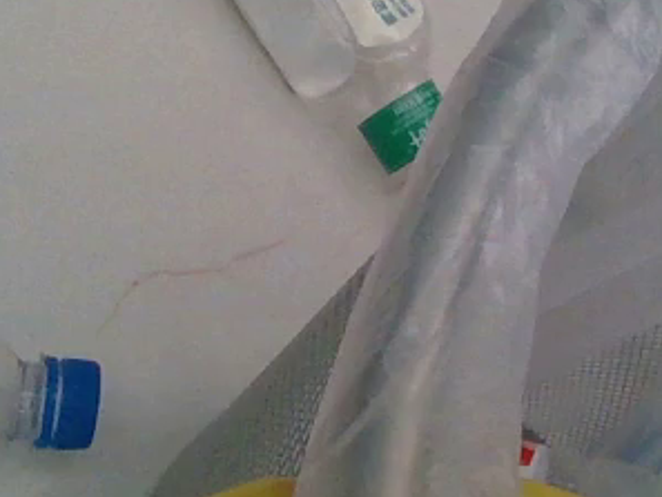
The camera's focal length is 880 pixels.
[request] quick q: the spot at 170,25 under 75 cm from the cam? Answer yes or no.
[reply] yes
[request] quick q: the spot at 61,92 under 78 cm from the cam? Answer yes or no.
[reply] yes
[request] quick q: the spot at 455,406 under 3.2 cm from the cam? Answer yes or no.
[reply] no
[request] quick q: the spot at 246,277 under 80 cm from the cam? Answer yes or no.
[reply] yes
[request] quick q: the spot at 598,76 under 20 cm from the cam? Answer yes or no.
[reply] yes
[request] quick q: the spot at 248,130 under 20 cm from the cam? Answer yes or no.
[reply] no
